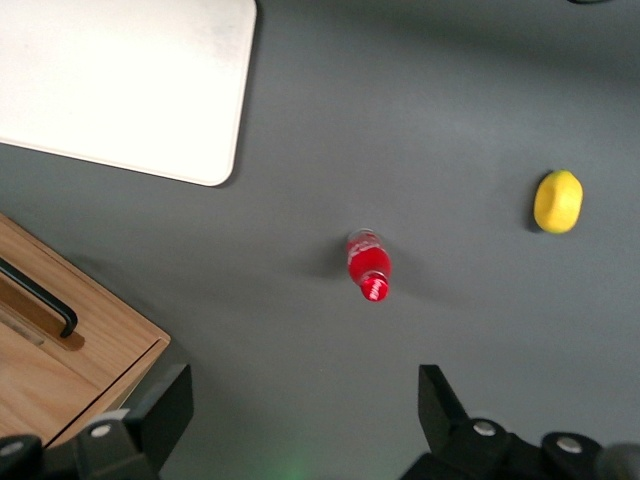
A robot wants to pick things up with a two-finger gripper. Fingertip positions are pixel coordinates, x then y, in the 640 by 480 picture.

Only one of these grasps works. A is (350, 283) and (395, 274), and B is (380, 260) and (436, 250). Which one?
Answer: A

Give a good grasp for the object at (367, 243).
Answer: [[341, 266], [406, 278]]

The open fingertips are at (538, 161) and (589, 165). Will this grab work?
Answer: No

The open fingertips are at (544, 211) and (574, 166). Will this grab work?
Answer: No

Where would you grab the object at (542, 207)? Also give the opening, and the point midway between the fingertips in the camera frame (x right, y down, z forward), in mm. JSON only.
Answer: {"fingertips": [[525, 200], [584, 209]], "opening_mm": 84, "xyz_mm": [319, -49, 531]}

